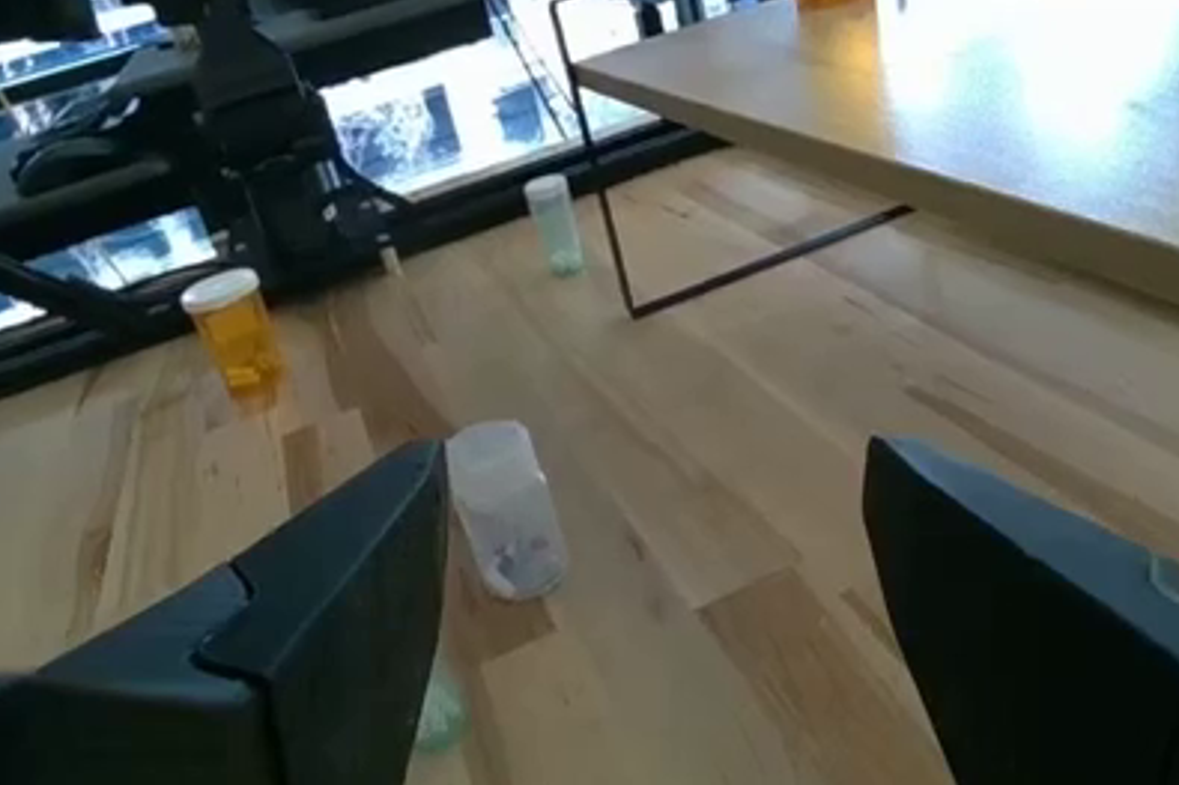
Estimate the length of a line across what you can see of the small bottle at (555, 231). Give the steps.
Actual span: about 6.6 cm
Endpoints: (544, 176), (565, 275)
Span in pixels = sqrt((565 - 544)^2 + (275 - 176)^2) = 101 px
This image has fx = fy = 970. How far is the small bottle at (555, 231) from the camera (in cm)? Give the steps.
Distance from the camera = focal length * actual span / span in pixels = 970 * 6.6 / 101 = 63.4 cm
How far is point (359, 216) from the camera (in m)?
0.728
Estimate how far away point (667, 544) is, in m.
0.362
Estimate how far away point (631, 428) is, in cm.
44.2
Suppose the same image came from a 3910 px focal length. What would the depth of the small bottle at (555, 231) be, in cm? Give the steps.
Distance from the camera = focal length * actual span / span in pixels = 3910 * 6.6 / 101 = 255.5 cm
